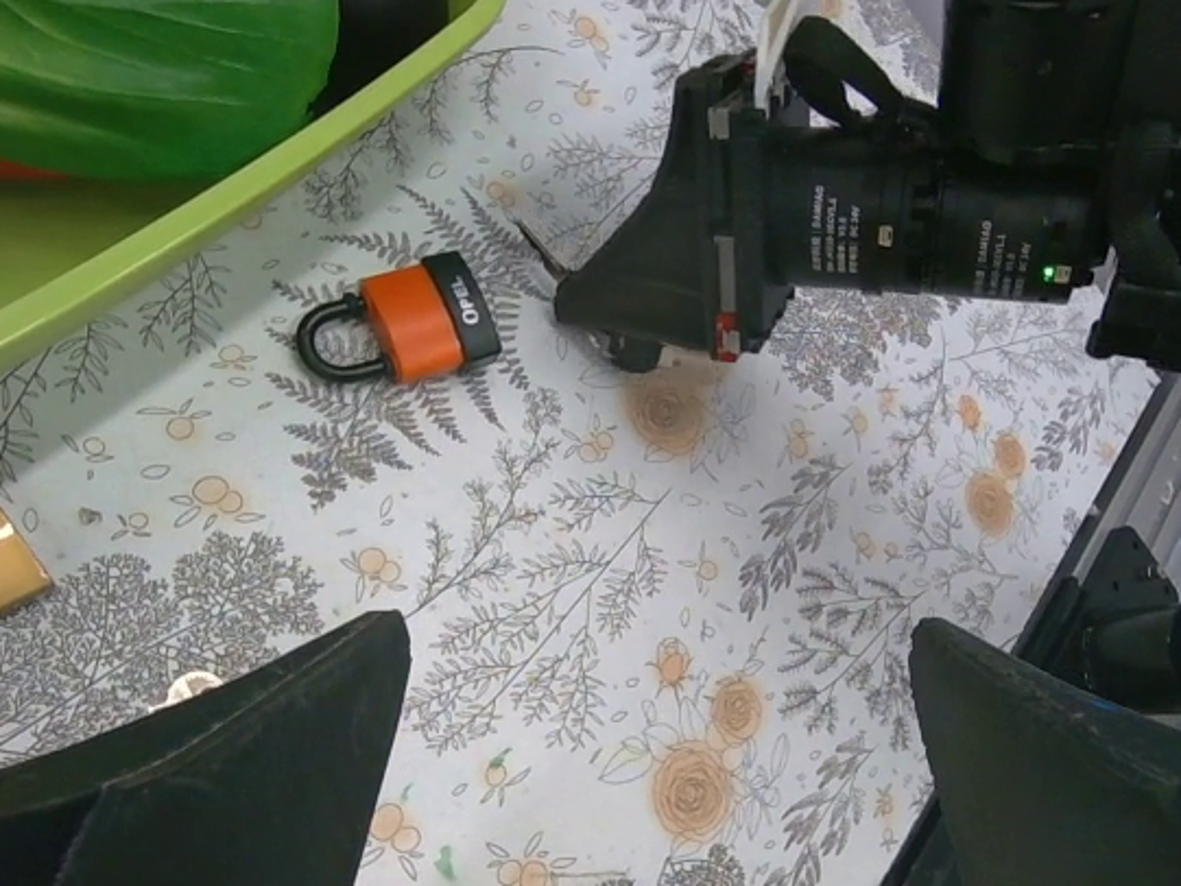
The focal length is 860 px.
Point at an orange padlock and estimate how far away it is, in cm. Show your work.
Position in the image: (426, 310)
Edge pixels: (307, 364), (485, 299)
Size in pixels = √((485 − 307)² + (364 − 299)²) = 189 px
Real size ≈ 7.2 cm
Depth = focal length × real size ÷ size in pixels = 860 × 7.2 ÷ 189 = 32.8 cm
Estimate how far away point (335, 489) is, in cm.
31.9
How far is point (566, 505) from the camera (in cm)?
36.6
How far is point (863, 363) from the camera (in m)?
0.48
